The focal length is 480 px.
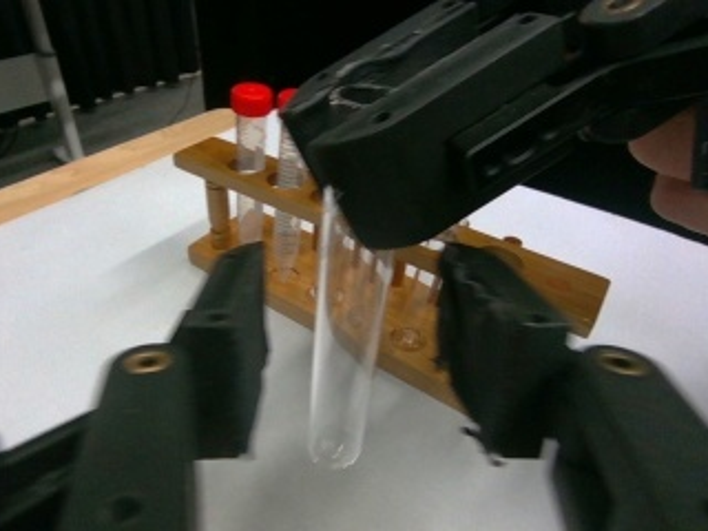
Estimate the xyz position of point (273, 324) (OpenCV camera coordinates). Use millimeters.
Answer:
(-51, 36, 296)

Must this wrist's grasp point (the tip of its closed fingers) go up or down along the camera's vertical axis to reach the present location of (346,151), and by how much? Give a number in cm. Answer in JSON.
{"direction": "up", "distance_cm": 2.5}

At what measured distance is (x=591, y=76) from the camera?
7.6 centimetres

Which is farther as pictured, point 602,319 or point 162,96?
point 162,96

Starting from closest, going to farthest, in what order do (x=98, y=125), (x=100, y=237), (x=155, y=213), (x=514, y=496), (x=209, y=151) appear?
(x=514, y=496)
(x=209, y=151)
(x=100, y=237)
(x=155, y=213)
(x=98, y=125)

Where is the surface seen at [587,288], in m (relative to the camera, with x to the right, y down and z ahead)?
(0.098, 0.010, 0.213)

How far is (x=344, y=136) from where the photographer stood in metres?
0.075

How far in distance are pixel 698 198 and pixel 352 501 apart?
17.3 centimetres

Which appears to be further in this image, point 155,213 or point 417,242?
point 155,213

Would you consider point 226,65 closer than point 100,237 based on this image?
No

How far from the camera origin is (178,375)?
66 millimetres

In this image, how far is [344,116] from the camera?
0.086 meters

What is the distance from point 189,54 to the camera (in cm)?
239.4

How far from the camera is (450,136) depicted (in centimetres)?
7.6

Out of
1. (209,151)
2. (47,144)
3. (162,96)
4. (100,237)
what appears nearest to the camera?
(209,151)

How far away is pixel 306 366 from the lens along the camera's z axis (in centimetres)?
27.3

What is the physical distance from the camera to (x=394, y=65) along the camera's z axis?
9.1 centimetres

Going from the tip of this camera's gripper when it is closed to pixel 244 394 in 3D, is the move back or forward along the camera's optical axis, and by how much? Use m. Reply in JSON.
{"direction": "back", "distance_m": 0.033}

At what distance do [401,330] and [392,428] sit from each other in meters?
0.057

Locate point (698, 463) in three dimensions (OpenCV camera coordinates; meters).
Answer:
(0.037, 0.021, 0.055)

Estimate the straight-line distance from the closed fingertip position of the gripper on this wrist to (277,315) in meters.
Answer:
0.197

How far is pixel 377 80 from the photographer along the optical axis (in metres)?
0.090

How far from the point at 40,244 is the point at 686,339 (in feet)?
1.470

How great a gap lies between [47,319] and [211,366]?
0.264 m

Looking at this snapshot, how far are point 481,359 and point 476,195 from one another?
0.090 ft

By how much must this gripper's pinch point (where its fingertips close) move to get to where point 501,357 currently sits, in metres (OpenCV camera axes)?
(0.024, 0.006, -0.037)

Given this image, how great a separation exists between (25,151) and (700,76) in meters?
2.152
